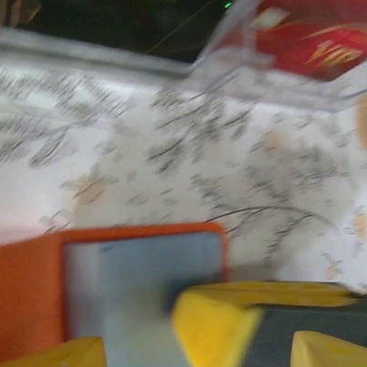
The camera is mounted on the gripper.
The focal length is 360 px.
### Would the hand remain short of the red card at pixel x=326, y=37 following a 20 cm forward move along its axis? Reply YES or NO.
NO.

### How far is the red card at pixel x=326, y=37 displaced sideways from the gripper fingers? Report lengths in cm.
Right 5.6 cm.

